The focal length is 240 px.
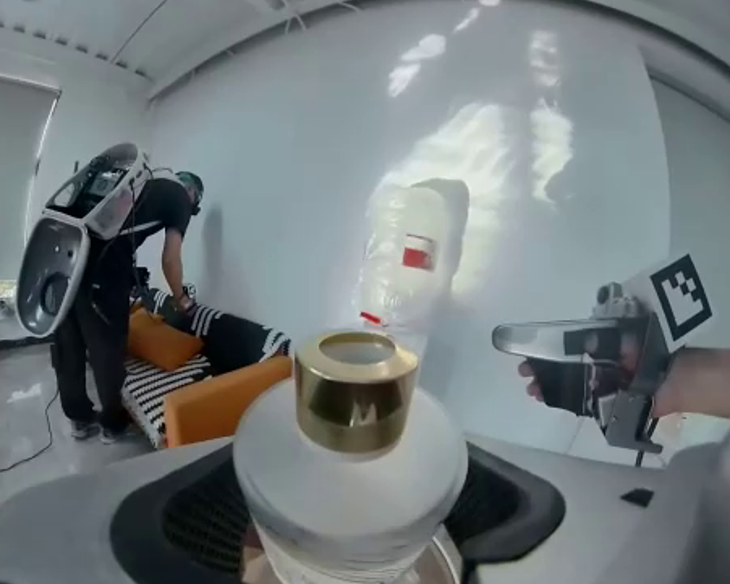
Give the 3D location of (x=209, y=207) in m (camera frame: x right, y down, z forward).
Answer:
(-1.052, -0.603, 1.468)

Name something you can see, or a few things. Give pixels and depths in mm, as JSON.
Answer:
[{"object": "gold cap", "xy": [358, 389], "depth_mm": 52}]

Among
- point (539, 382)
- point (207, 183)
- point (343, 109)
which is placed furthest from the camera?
point (207, 183)

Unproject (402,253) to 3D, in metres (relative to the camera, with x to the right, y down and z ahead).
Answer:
(0.115, -0.121, 0.755)

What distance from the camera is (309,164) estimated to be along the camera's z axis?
3.920ft

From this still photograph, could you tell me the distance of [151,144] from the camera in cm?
185.0

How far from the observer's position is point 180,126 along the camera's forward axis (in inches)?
64.62

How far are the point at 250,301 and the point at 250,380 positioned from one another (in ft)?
1.806

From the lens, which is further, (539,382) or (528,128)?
(528,128)

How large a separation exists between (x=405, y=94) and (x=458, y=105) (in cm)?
26.0

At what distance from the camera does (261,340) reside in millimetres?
1223

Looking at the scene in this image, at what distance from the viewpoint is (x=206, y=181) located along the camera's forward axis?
4.877 feet

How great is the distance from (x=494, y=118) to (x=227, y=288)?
1.675 m

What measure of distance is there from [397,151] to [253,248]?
920 millimetres

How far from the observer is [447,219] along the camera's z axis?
0.975 metres

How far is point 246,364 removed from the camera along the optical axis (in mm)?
1187

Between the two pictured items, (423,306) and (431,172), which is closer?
(423,306)

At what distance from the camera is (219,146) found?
4.748ft
